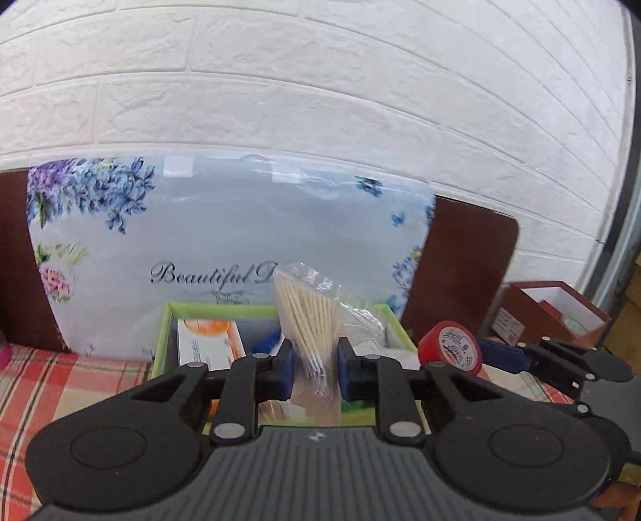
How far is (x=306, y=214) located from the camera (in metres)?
0.308

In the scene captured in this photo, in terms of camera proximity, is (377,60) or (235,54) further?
(377,60)

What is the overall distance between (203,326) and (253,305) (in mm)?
68

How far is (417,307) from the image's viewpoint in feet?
1.382

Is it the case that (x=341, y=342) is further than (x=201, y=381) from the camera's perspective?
Yes

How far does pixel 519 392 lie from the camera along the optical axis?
14.91 inches

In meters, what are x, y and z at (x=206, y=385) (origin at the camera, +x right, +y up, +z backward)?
(-0.036, -0.038, -0.089)

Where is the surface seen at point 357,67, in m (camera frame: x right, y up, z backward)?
(0.044, 0.218, -0.264)

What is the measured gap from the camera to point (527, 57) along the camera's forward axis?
0.932ft

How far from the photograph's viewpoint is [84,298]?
27.4cm

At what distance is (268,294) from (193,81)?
24.9 cm

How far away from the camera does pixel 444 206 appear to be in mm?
351

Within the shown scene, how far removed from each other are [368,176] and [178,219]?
0.701ft

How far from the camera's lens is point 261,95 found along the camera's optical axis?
0.258 m

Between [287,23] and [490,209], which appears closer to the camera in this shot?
[287,23]

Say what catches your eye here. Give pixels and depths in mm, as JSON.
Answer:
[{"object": "green box", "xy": [166, 333], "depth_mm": 281}, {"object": "toothpick bag", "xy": [316, 321], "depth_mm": 144}]

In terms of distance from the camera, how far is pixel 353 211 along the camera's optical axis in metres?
0.320

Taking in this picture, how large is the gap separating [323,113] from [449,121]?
168 millimetres
